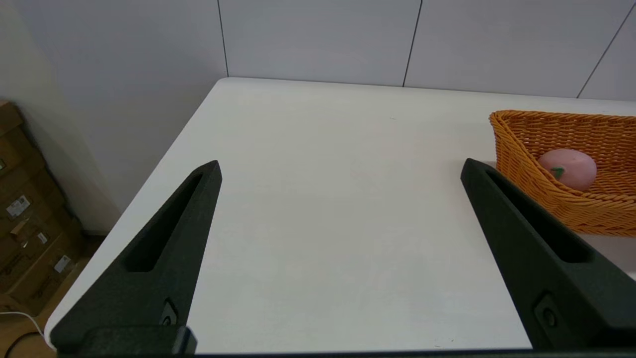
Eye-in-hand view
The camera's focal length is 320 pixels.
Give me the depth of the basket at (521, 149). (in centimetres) I'd estimate 37.3 cm.
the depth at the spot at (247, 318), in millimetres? I'd estimate 292 mm.
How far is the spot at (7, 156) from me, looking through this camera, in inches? Close to 31.6 in.
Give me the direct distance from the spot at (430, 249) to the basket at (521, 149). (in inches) Roughly 6.3 in in a straight line.
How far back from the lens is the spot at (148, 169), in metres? That's 0.869 m.
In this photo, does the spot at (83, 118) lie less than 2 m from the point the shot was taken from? Yes
